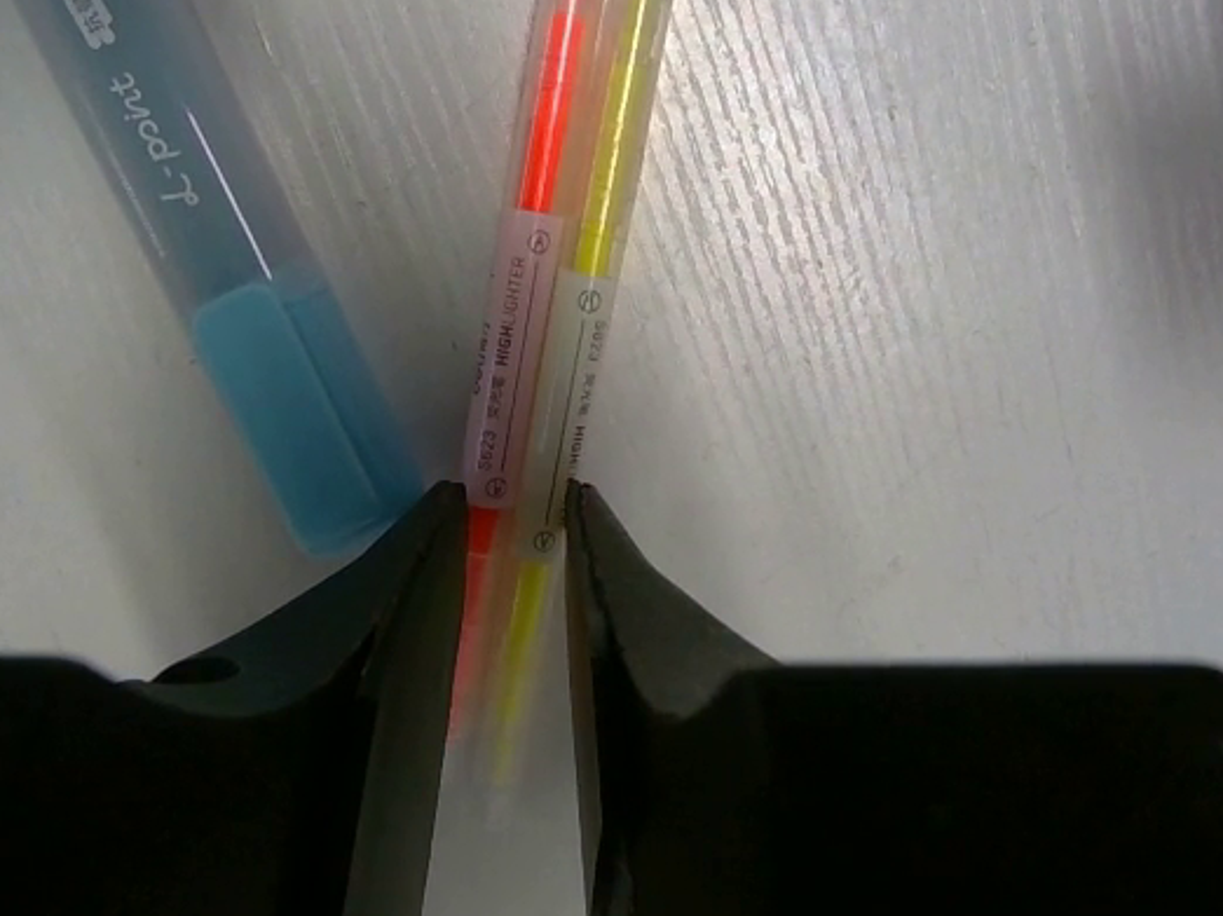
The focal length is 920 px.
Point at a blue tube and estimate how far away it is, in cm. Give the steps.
Location: (200, 226)
Opposite edges: (127, 212), (259, 146)
Span in pixels = √((259 - 127)² + (212 - 146)²) = 148 px
Real span ≈ 2.2 cm
Distance from the camera = focal length × real span / span in pixels = 920 × 2.2 / 148 = 13.7 cm
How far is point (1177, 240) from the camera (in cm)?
14.7
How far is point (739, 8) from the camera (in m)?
0.142
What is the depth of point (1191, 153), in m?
0.145
